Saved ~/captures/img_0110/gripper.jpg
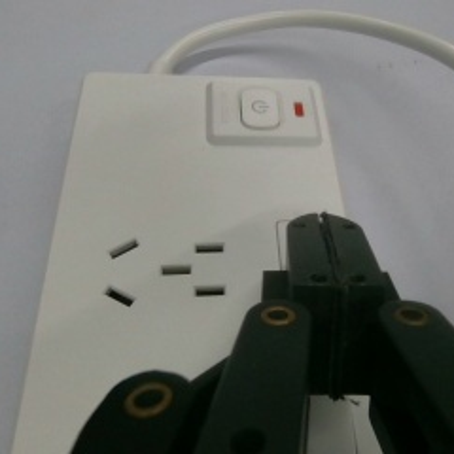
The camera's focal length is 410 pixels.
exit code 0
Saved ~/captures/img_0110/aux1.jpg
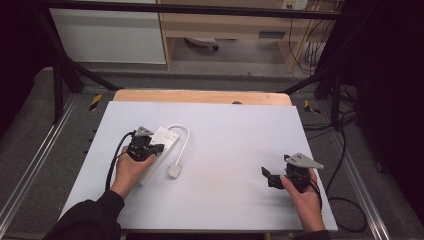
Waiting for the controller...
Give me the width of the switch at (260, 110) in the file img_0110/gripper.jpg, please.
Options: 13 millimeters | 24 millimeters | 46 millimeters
13 millimeters
